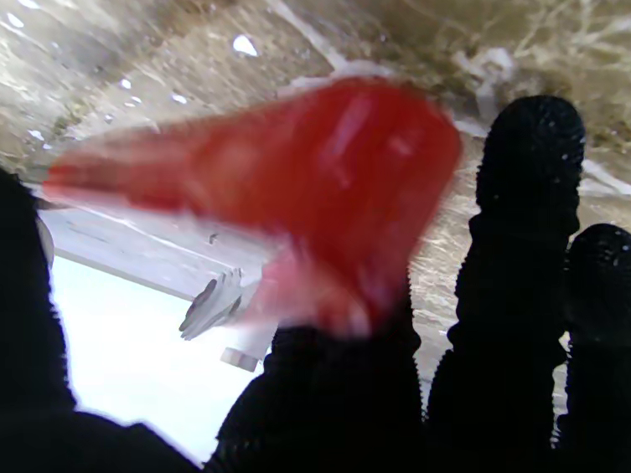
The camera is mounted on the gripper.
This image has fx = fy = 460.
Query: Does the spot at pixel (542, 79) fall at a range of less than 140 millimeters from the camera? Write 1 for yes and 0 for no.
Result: 1
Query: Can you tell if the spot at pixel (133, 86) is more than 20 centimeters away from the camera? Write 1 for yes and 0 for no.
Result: 0
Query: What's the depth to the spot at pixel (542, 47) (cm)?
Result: Maybe 7.9 centimeters.
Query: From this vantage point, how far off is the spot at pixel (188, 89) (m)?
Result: 0.133 meters or so.
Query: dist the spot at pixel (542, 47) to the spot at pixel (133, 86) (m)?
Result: Somewhere around 0.116 meters.
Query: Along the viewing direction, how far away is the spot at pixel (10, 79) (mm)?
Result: I'd say 167 millimeters.
